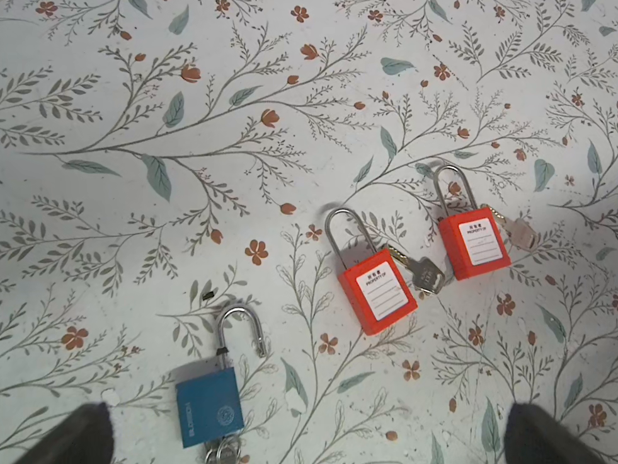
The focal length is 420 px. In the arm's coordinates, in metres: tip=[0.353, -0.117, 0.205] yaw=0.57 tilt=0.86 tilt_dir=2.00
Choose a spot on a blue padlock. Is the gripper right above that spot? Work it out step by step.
Blue padlock: pixel (210, 410)
Going straight down, the gripper lands at: (255, 388)
Offset right in the picture ≈ -0.028 m
Offset up in the picture ≈ -0.010 m
Picture right, in the arm's axes = (cos(yaw), sin(yaw)) = (cos(0.57), sin(0.57)) = (0.842, 0.540)
Picture up, in the arm's axes = (-sin(yaw), cos(yaw)) = (-0.540, 0.842)
Move = offset right × picture right + offset up × picture up = -0.028 × (0.842, 0.540) + (-0.010) × (-0.540, 0.842) = (-0.018, -0.024) m
New position = tip + move = (0.353, -0.117) + (-0.018, -0.024) = (0.335, -0.141) m
Length of the move = √((-0.018)² + (-0.024)²) = 0.030 m
Lined up (within 0.02 m)? 0.030 ≥ 0.02, so no
